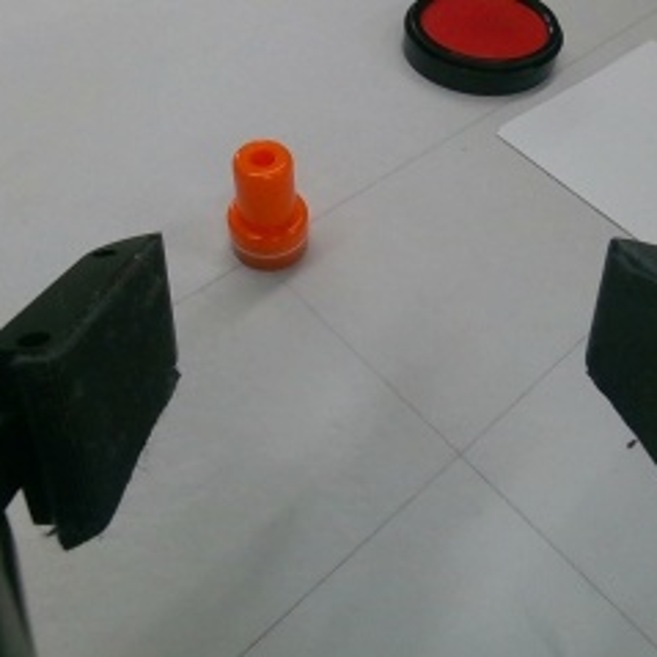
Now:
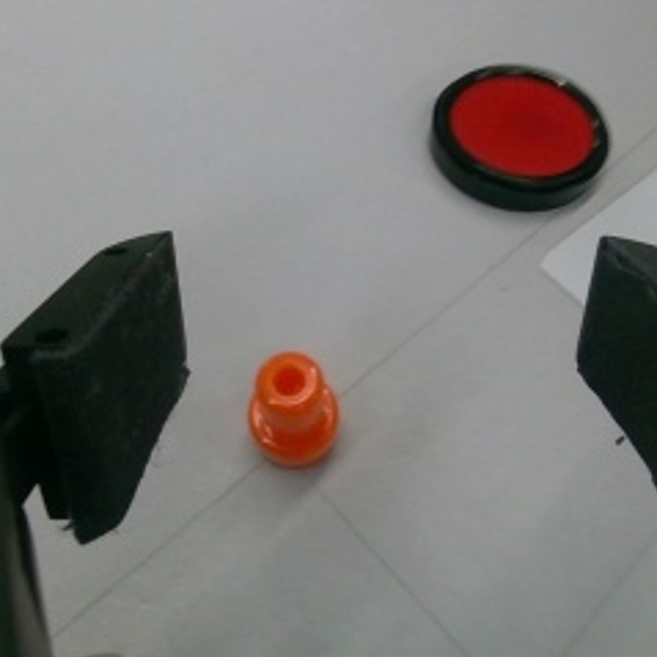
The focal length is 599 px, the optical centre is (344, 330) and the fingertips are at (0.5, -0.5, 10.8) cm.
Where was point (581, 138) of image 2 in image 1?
[536, 32]
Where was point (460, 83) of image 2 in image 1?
out of view
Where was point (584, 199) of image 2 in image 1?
[540, 87]
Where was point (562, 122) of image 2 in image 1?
[520, 22]
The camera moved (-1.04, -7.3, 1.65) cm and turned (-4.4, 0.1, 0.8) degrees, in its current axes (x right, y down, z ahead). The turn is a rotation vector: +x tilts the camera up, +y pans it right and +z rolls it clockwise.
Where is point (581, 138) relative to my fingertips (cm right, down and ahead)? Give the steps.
Same point in image 1: (536, 32)
Lens distortion: small
Corrected for the turn = (536, 32) rotated by (4.4, -0.1, -0.8) degrees = (538, -30)
Shift in y = -30 - 138 = -168 px
Pixels from centre = -30 - 330 = -360 px
Depth = (focal length * move down - pixels from centre * move ahead) / shift = (599 * (-7.3) - (-360) * 1.65) / (-168) = (-4372.7 - (-594)) / (-168) = -3778.7 / (-168) = 22.5 cm
Right of the camera = (x - centre x) * depth / focal length = (581 - 344) * 22.5 / 599 = 8.9 cm
Down from the camera = (y - centre y) * depth / focal length = (138 - 330) * 22.5 / 599 = -7.2 cm
Offset = (right, down, depth) - fingertips = (8.9, -7.2, 22.5) - (0.5, -0.5, 10.8) = (8.4, -6.7, 11.7) cm
If I closed now, would that point be between the fingertips? no
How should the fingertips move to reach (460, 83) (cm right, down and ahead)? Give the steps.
Same point in image 1: out of view, so can't triangulate
Depth ≈ 23.8 cm
Right of the camera = (x - centre x) * depth / focal length = (460 - 344) * 23.8 / 599 = 4.6 cm
Down from the camera = (y - centre y) * depth / focal length = (83 - 330) * 23.8 / 599 = -9.8 cm
Offset = (right, down, depth) - fingertips = (4.6, -9.8, 23.8) - (0.5, -0.5, 10.8) = (4.1, -9.3, 13.0) cm
If I closed now, would that point be between the fingertips? no
